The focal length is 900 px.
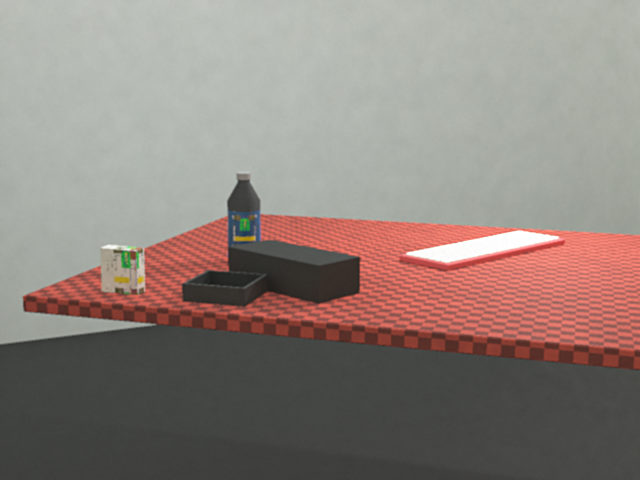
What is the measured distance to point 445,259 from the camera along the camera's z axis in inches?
73.05

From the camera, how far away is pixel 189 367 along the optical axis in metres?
3.553

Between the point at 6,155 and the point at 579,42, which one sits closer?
the point at 6,155

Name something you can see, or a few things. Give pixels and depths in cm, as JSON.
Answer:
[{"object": "keyboard", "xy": [481, 250], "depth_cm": 194.7}, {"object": "box", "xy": [298, 269], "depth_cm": 157.6}]

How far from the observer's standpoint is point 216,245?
6.773 ft

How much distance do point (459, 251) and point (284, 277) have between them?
492mm

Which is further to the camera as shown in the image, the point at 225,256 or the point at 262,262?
the point at 225,256

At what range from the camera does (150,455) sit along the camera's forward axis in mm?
2740

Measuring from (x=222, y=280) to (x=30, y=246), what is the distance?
94.83 inches

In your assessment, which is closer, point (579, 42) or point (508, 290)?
point (508, 290)

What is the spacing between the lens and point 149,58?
12.877ft

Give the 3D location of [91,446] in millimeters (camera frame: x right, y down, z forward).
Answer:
(-709, 641, 2801)

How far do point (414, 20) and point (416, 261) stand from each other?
2891 mm

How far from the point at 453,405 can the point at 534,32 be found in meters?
2.509

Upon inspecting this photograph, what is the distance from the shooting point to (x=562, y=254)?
78.68 inches

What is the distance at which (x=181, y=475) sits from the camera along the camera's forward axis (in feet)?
8.551

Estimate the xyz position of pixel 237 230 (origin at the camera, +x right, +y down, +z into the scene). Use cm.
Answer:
(-16.8, -1.9, 183.5)

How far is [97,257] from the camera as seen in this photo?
13.007 ft
